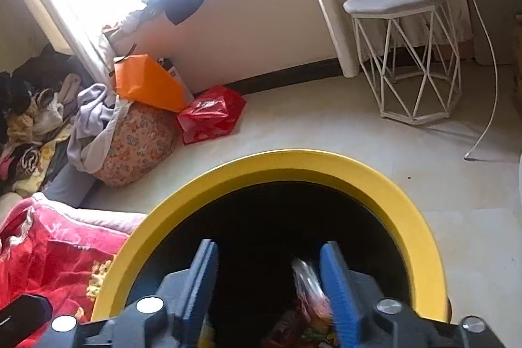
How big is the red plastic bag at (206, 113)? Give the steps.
Real size ≈ 36.2 cm
Opposite edges: (177, 122), (245, 103)
Size in the image = √((245 - 177)² + (122 - 103)²) = 71 px
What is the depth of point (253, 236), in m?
0.290
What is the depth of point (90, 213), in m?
0.413
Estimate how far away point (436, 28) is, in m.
0.719
